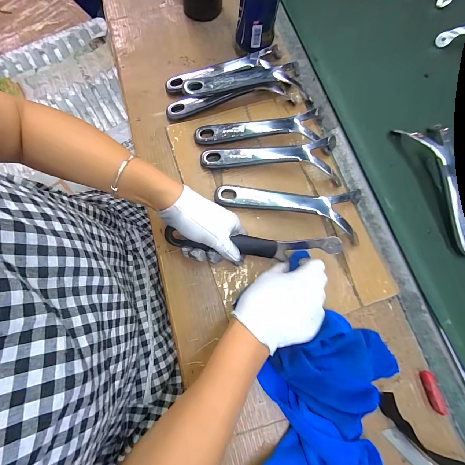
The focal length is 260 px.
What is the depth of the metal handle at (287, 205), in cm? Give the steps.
Edge pixels: (214, 193), (359, 199)
True span across the line of sight ≈ 21.8 cm
Span in pixels = sqrt((359 - 214)^2 + (199 - 193)^2) = 145 px
Distance = focal length * true span / span in pixels = 260 * 21.8 / 145 = 39.1 cm
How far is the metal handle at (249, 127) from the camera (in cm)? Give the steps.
Edge pixels: (193, 137), (314, 132)
True span across the line of sight ≈ 19.7 cm
Span in pixels = sqrt((314 - 193)^2 + (137 - 132)^2) = 121 px
Distance = focal length * true span / span in pixels = 260 * 19.7 / 121 = 42.3 cm
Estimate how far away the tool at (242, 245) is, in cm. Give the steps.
Edge pixels: (165, 239), (341, 251)
True span across the line of sight ≈ 24.0 cm
Span in pixels = sqrt((341 - 165)^2 + (251 - 239)^2) = 176 px
Distance = focal length * true span / span in pixels = 260 * 24.0 / 176 = 35.5 cm
